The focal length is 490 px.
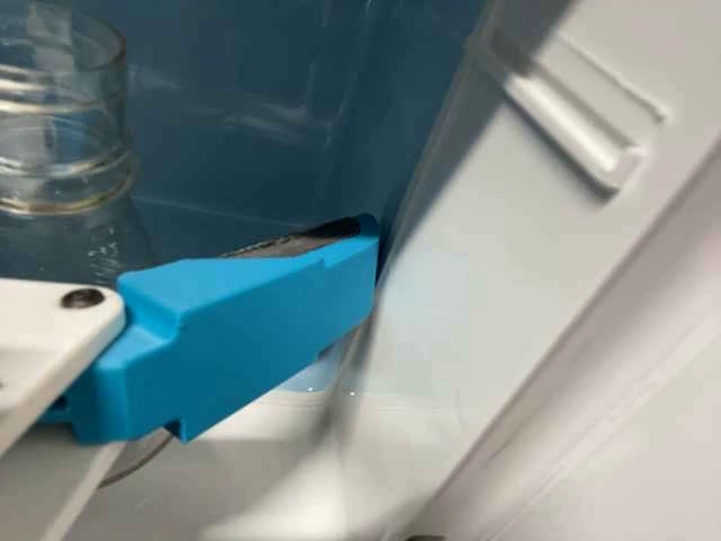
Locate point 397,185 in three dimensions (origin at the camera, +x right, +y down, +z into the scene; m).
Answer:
(0.014, -0.029, 0.165)

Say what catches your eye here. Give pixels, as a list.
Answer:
- clear glass flask (51,147)

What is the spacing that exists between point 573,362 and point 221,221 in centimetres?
21.6

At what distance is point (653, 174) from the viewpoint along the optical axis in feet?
0.241

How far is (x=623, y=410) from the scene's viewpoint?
0.293ft

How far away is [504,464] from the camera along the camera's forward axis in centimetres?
11.4

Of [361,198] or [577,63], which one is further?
[361,198]

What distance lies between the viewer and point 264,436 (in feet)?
0.643

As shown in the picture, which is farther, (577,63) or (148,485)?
(148,485)

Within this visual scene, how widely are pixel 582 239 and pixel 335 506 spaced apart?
0.140 meters

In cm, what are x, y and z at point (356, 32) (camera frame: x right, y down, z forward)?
(0.0, -10.7, 22.1)

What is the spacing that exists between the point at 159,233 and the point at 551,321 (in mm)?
223

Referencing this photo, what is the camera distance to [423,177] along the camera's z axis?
0.148 meters

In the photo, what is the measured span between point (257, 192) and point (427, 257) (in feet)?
0.501

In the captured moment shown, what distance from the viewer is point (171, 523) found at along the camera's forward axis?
0.543 ft

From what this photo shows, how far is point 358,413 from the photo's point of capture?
0.175 metres

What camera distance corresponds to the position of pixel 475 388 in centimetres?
10.9

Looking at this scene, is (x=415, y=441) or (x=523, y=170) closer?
(x=523, y=170)
